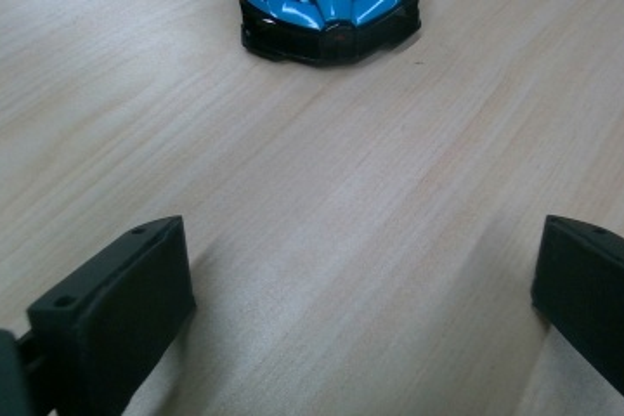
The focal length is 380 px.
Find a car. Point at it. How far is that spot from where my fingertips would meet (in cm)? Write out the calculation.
Where the fingertips would meet: at (356, 233), depth ≈ 11.4 cm
Car: at (318, 32), depth ≈ 12.6 cm
Forward = object depth − fingertip depth = 12.6 − 11.4 = 1.2 cm
Right of the fingertips ≈ -1.2 cm
Down from the fingertips ≈ -6.7 cm
Total distance = √(forward² + right² + down²) = √(1.2² + (-1.2)² + (-6.7)²) = 6.9 cm
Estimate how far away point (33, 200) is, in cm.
11.3
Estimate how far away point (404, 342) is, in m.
0.096
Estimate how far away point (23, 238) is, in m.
0.107
